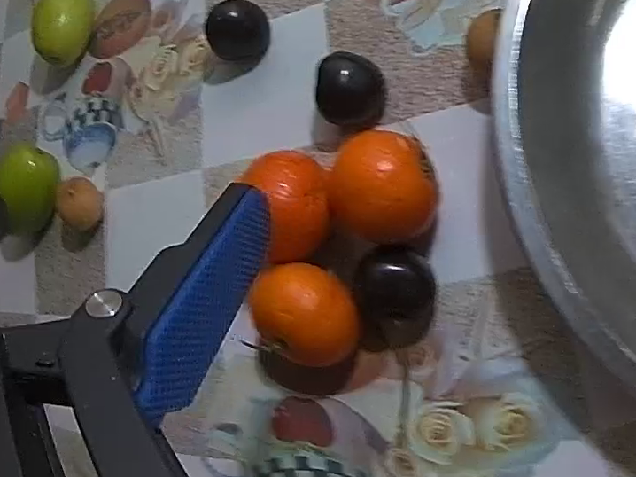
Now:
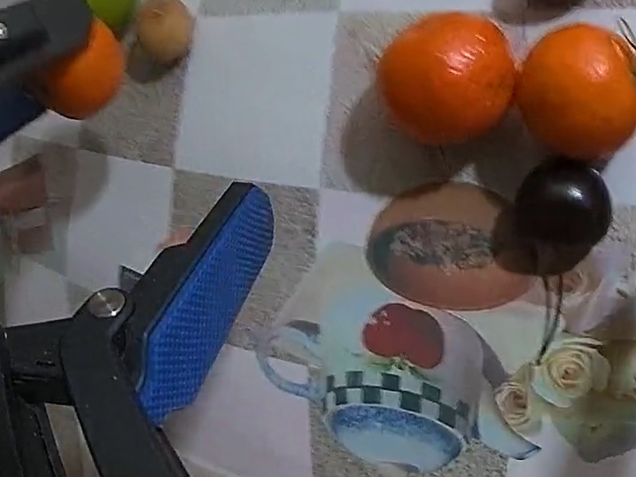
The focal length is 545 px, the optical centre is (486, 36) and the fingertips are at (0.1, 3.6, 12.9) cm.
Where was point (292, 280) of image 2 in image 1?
[211, 391]
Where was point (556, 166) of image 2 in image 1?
[377, 257]
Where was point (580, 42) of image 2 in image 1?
[367, 145]
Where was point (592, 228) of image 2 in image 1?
[420, 304]
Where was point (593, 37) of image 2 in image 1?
[377, 139]
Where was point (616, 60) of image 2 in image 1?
[401, 154]
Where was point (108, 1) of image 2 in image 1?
[31, 189]
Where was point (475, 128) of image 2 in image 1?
[308, 240]
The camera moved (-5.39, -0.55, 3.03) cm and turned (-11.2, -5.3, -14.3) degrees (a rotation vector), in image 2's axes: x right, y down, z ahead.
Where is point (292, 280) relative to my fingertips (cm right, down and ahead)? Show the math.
Match in image 1: (211, 391)
Lens distortion: too large to triangulate
Depth ≈ 16.1 cm
Right of the camera ≈ -6.5 cm
Down from the camera ≈ 8.2 cm
Offset = (right, down, depth) − fingertips = (-6.5, 8.2, 16.1) − (0.1, 3.6, 12.9) = (-6.6, 4.6, 3.2) cm
Would the fingertips close on that exact spot? no
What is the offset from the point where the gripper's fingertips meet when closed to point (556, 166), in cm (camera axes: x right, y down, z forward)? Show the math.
Match in image 1: (377, 257)
Lens distortion: too large to triangulate
Depth ≈ 14.2 cm
Right of the camera = (x − centre x) × depth / focal length = (556 − 486) × 14.2 / 545 = 1.8 cm
Down from the camera = (y − centre y) × depth / focal length = (166 − 36) × 14.2 / 545 = 3.4 cm
Offset = (right, down, depth) − fingertips = (1.8, 3.4, 14.2) − (0.1, 3.6, 12.9) = (1.7, -0.2, 1.3) cm
Would the fingertips close on that exact spot? maybe
